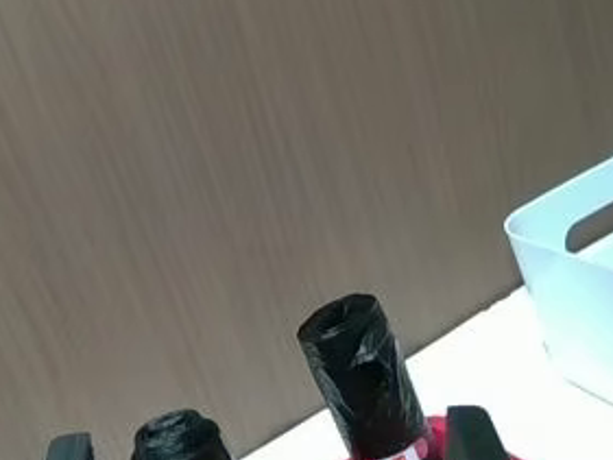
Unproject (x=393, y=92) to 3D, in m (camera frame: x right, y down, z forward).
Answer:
(0.063, -0.101, 0.631)

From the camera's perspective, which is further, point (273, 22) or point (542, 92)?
point (542, 92)

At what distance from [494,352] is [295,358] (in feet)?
0.489

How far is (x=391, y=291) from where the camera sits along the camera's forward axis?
0.665 m

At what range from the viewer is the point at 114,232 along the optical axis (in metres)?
0.543

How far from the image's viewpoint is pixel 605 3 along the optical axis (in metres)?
0.714

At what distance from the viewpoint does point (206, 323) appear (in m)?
0.589

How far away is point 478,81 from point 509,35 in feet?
0.147

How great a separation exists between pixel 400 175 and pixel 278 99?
0.391 feet

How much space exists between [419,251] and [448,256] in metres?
0.028

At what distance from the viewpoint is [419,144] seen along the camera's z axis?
2.136 feet

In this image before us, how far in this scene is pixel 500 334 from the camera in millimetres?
677

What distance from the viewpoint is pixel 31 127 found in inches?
19.84

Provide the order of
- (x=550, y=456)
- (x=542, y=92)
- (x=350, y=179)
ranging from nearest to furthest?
(x=550, y=456)
(x=350, y=179)
(x=542, y=92)

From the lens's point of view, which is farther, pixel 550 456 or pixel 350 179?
pixel 350 179

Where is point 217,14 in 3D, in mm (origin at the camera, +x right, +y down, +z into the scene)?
(-58, -141, 550)

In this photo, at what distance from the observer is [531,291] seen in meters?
0.571

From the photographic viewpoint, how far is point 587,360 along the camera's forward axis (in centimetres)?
56.1

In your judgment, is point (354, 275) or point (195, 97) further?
point (354, 275)

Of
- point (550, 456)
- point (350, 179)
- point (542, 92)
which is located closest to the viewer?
point (550, 456)

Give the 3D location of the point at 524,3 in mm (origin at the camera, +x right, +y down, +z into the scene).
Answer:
(169, -177, 673)

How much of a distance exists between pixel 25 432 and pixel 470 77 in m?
0.407

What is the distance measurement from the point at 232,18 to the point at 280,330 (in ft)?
0.727
